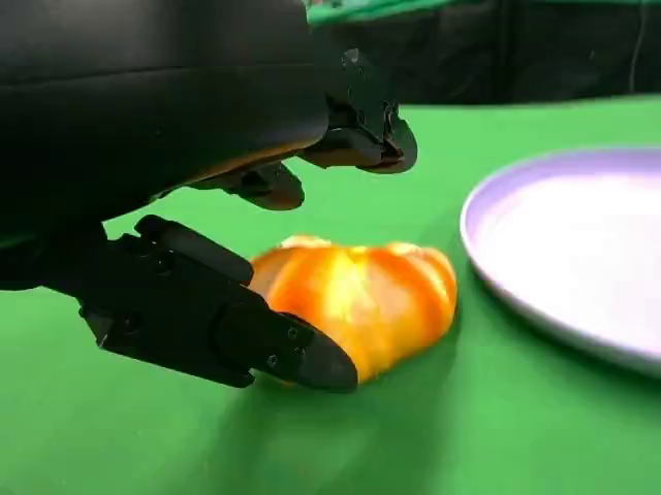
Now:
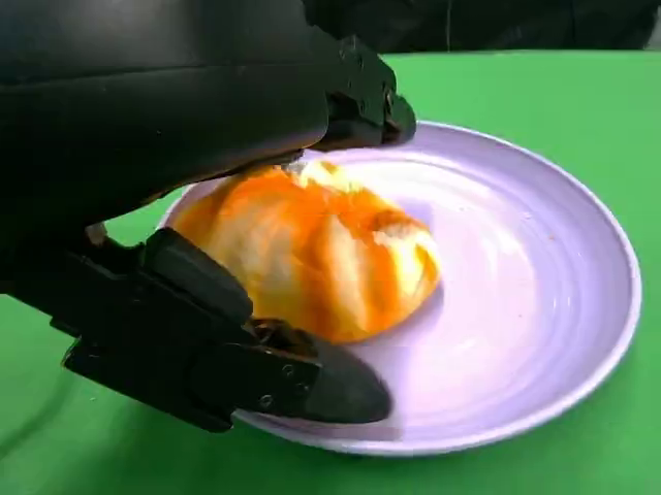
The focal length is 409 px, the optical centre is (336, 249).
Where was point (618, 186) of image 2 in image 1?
out of view
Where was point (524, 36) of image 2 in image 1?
out of view
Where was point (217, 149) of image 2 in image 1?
on the gripper
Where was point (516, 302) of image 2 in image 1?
out of view
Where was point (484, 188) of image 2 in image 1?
out of view
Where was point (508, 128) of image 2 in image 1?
out of view
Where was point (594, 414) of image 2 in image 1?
out of view
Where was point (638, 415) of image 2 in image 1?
out of view
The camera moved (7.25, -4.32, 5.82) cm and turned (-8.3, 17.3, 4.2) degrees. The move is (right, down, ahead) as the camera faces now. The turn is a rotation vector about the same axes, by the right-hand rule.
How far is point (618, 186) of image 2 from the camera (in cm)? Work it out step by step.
Same point in image 1: out of view, so can't triangulate
Depth ≈ 23.6 cm
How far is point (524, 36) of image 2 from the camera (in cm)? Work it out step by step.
Same point in image 1: out of view, so can't triangulate
Depth ≈ 77.7 cm
